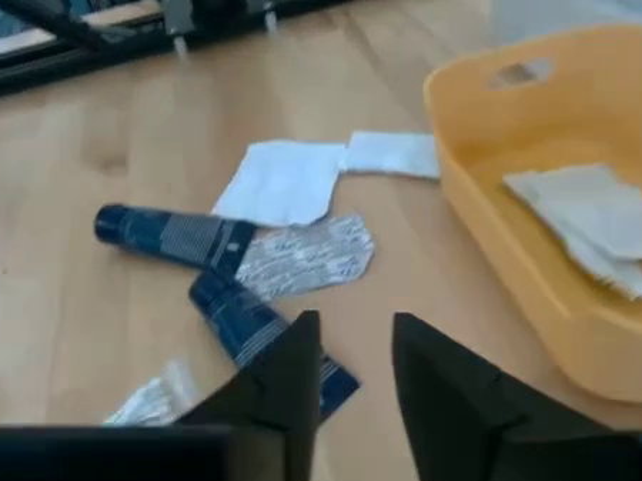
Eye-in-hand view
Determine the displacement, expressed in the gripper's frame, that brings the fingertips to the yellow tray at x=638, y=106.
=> right 185 mm, up 41 mm and forward 200 mm
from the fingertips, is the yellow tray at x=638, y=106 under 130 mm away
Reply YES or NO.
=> NO
